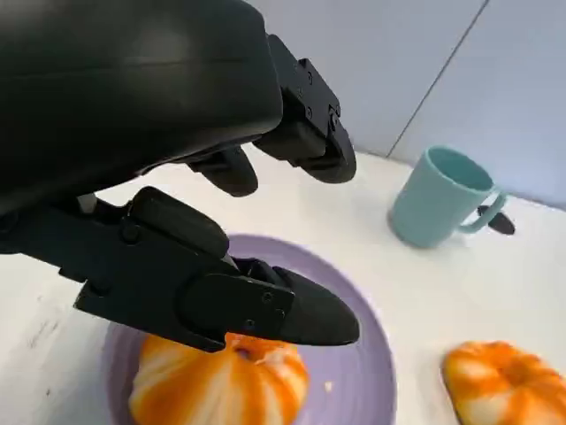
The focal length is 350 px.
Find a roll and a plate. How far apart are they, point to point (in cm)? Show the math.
Roll: pixel (222, 383), depth ≈ 19.4 cm
Plate: pixel (349, 390), depth ≈ 25.7 cm
Gap in the image plane ≈ 9.0 cm
Depth gap = 25.7 - 19.4 = 6.3 cm
Total distance = √(gap in the image plane² + depth gap²) = √(9.0² + 6.3²) = 11.0 cm
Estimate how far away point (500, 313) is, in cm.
37.5
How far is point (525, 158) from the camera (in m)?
0.53
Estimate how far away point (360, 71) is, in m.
0.43
